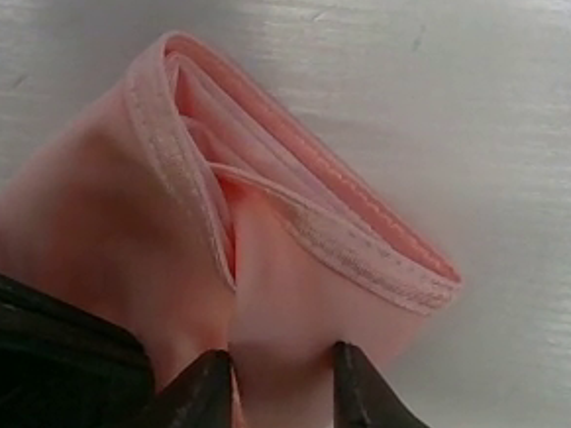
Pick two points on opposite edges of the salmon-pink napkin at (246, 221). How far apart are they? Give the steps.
Physical size ≈ 5.5 cm
Opposite edges: (140, 338), (319, 143)
Size in pixels = √((319 − 140)² + (338 − 143)²) = 265 px
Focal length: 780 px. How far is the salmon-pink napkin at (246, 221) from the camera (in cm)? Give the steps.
Distance from the camera = focal length × physical size ÷ size in pixels = 780 × 5.5 ÷ 265 = 16.2 cm
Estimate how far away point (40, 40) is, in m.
0.167
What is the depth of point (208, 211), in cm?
14.7
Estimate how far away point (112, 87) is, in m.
0.151
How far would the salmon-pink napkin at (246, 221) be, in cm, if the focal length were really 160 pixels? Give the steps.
Distance from the camera = focal length × physical size ÷ size in pixels = 160 × 5.5 ÷ 265 = 3.3 cm
